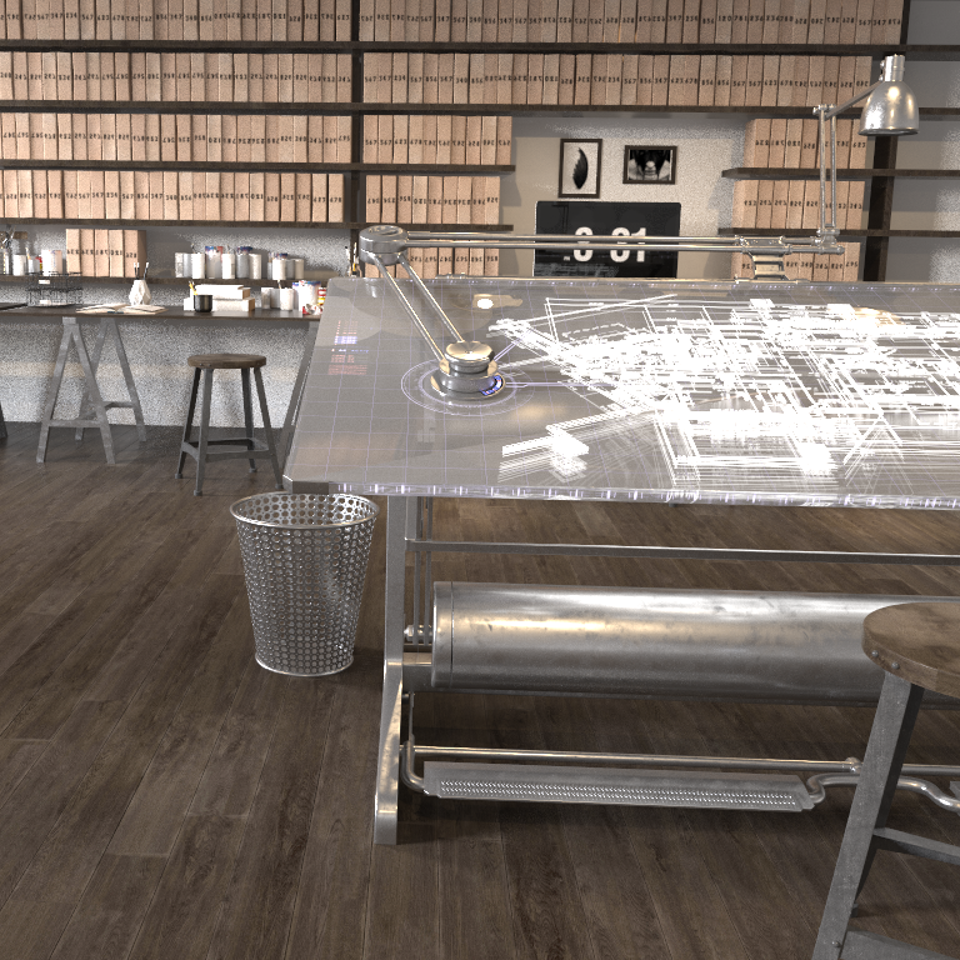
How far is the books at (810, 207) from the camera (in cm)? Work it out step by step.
Edges: (812, 179), (810, 229)
Physical size ≈ 23.4 cm
Size in pixels = sqrt((812 - 810)^2 + (229 - 179)^2) = 50 px
Focal length ≈ 1110 px
Depth = focal length * physical size / size in pixels = 1110 * 23.4 / 50 = 519.5 cm
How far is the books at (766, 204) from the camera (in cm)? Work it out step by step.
Edges: (766, 179), (763, 229)
Physical size ≈ 23.7 cm
Size in pixels = sqrt((766 - 763)^2 + (229 - 179)^2) = 50 px
Depth = focal length * physical size / size in pixels = 1110 * 23.7 / 50 = 526.1 cm
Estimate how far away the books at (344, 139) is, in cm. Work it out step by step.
Edges: (344, 115), (343, 162)
Physical size ≈ 22.3 cm
Size in pixels = sqrt((344 - 343)^2 + (162 - 115)^2) = 47 px
Depth = focal length * physical size / size in pixels = 1110 * 22.3 / 47 = 526.7 cm
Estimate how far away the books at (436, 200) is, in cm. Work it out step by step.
Edges: (435, 175), (434, 224)
Physical size ≈ 23.3 cm
Size in pixels = sqrt((435 - 434)^2 + (224 - 175)^2) = 49 px
Depth = focal length * physical size / size in pixels = 1110 * 23.3 / 49 = 527.8 cm
